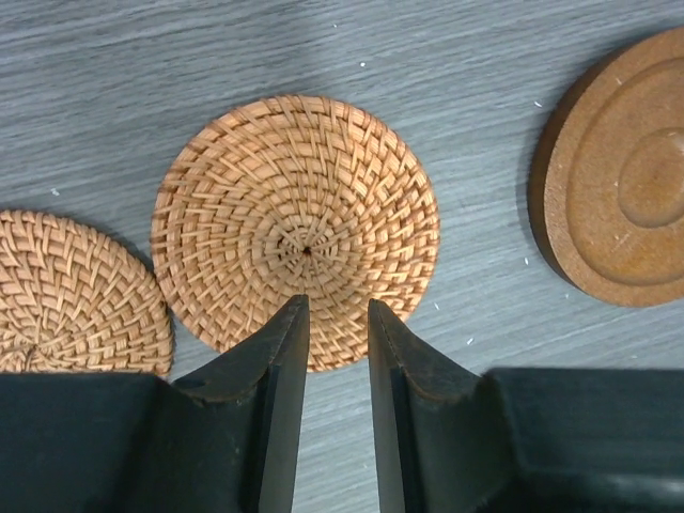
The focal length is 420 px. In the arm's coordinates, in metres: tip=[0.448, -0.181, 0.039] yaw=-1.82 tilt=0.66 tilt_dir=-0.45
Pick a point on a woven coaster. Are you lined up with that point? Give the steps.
Woven coaster: pixel (295, 197)
Spot straight below the gripper: (330, 292)
Gap right in the picture ≈ -0.013 m
Gap up in the picture ≈ 0.037 m
Picture right, in the arm's axes = (cos(yaw), sin(yaw)) = (cos(-1.82), sin(-1.82)) = (-0.247, -0.969)
Picture up, in the arm's axes = (-sin(yaw), cos(yaw)) = (0.969, -0.247)
Move = gap right × picture right + gap up × picture up = -0.013 × (-0.247, -0.969) + 0.037 × (0.969, -0.247) = (0.039, 0.003) m
Goal = tip + move = (0.448, -0.181) + (0.039, 0.003) = (0.487, -0.178) m
Distance to move = √(0.039² + 0.003²) = 0.039 m
Lined up (within 0.02 m)? 0.039 ≥ 0.02, so no
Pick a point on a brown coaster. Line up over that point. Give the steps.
Brown coaster: pixel (606, 179)
Spot straight below the gripper: (330, 292)
Gap right in the picture ≈ 0.108 m
Gap up in the picture ≈ 0.044 m
Picture right, in the arm's axes = (cos(yaw), sin(yaw)) = (cos(-1.82), sin(-1.82)) = (-0.247, -0.969)
Picture up, in the arm's axes = (-sin(yaw), cos(yaw)) = (0.969, -0.247)
Move = gap right × picture right + gap up × picture up = 0.108 × (-0.247, -0.969) + 0.044 × (0.969, -0.247) = (0.016, -0.116) m
Goal = tip + move = (0.448, -0.181) + (0.016, -0.116) = (0.464, -0.297) m
Distance to move = √(0.016² + (-0.116)²) = 0.117 m
Lined up before the move (within 0.02 m)? 0.117 ≥ 0.02, so no
